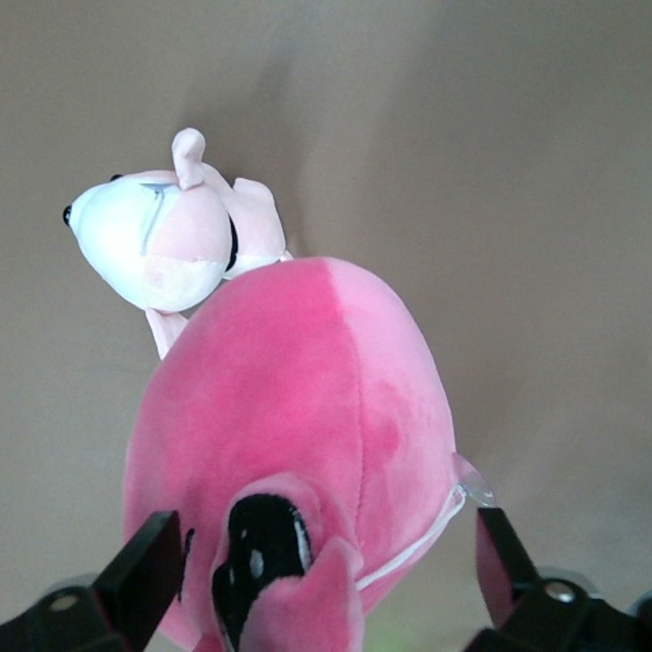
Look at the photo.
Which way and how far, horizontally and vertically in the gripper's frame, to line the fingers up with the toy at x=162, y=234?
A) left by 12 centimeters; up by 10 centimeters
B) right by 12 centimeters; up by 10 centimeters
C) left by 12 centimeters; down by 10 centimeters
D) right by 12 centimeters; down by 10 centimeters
A
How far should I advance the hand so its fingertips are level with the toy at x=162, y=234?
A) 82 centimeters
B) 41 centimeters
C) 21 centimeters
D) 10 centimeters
C
